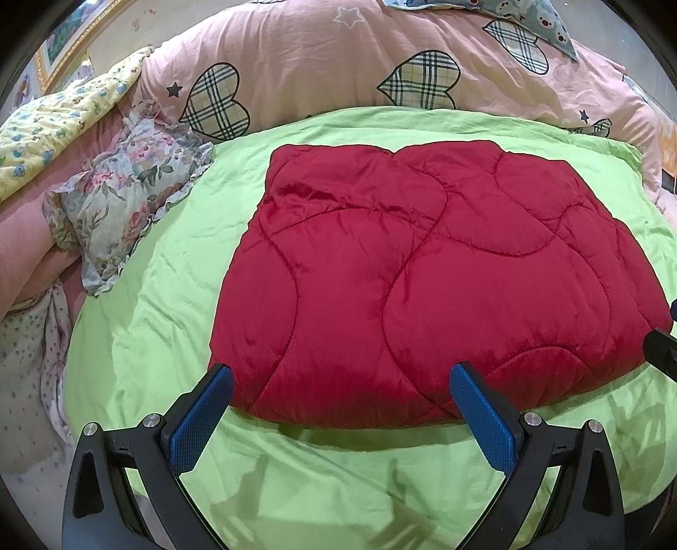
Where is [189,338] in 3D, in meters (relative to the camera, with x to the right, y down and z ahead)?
(-0.198, 0.072, 0.301)

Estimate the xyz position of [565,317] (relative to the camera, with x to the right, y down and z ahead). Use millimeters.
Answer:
(177, 26, 149)

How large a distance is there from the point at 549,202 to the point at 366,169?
219 millimetres

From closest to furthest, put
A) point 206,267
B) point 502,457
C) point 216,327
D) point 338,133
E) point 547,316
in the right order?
point 502,457, point 547,316, point 216,327, point 206,267, point 338,133

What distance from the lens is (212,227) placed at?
0.44m

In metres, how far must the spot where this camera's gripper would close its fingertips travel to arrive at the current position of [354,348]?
0.05

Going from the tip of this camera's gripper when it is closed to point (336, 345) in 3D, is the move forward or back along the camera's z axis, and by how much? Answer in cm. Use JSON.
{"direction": "forward", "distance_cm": 5.0}

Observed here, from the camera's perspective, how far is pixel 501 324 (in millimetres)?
160

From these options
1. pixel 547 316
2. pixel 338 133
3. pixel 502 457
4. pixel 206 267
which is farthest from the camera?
pixel 338 133

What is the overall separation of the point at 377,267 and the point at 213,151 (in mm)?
588

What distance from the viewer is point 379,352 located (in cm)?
17.5

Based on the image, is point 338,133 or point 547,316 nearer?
point 547,316

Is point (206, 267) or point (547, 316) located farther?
point (206, 267)

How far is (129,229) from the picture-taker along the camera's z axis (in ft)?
1.40

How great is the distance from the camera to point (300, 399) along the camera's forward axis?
0.594ft

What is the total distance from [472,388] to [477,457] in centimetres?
17.6

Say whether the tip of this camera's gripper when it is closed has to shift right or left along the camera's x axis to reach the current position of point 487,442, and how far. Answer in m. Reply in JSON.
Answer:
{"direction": "right", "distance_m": 0.052}

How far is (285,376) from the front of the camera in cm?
18.1

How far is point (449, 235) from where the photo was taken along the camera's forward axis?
0.21 m

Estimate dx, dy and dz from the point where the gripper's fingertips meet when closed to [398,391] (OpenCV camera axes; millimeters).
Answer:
(40, 38, 36)

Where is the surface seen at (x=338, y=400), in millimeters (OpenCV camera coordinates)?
(-1, 83, 176)

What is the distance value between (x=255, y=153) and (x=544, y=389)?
63.8 cm

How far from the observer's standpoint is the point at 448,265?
19.5 centimetres

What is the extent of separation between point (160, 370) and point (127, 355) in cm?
8.1

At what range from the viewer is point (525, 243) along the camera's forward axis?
0.19 metres

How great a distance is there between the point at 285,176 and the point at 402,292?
20.7cm

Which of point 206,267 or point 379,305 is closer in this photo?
point 379,305
